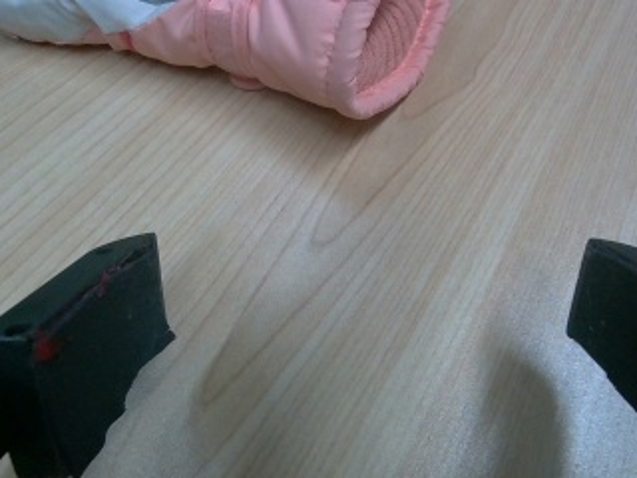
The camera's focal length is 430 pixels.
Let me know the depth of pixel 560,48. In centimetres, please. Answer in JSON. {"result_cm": 16.4}
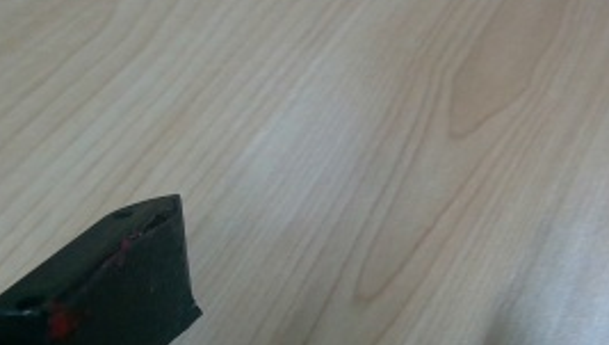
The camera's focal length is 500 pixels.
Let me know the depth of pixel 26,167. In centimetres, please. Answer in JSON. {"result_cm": 15.9}
